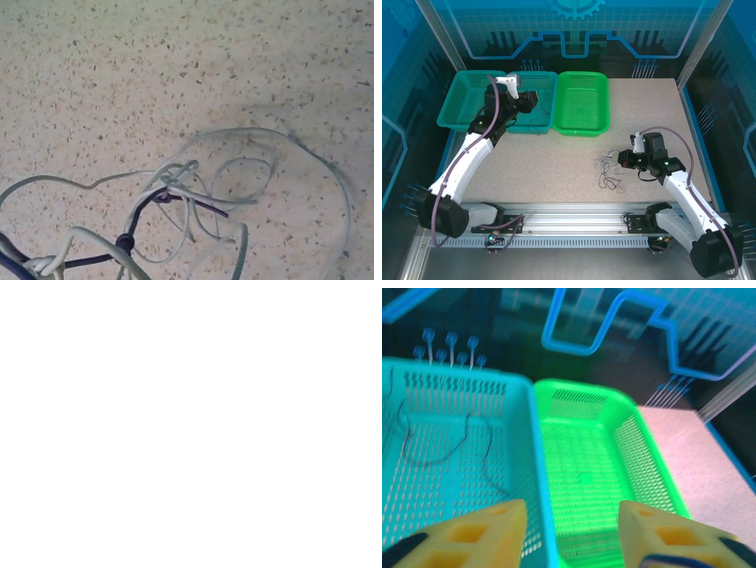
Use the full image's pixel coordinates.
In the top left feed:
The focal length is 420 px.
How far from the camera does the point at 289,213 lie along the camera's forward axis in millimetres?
204

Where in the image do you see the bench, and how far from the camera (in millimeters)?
[353,23], 199 millimeters

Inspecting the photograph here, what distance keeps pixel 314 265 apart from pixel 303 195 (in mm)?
32

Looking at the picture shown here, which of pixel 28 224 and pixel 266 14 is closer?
pixel 266 14

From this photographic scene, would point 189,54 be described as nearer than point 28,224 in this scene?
Yes

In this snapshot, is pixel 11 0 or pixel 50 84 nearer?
pixel 50 84

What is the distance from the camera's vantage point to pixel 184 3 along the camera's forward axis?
0.250m

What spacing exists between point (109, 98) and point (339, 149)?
14.5cm

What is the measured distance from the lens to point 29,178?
0.981 feet

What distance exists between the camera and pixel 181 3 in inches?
9.89

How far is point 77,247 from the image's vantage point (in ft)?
0.897

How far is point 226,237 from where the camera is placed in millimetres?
219

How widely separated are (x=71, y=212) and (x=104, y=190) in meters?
0.032

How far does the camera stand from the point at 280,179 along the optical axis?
0.208 m

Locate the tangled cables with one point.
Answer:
(181,206)

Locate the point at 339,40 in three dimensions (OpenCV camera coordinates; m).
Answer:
(0.070, -0.046, 0.201)

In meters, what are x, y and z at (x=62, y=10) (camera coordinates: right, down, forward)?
(-0.091, -0.095, 0.307)

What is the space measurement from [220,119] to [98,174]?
92mm

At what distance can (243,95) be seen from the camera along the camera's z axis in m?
0.223
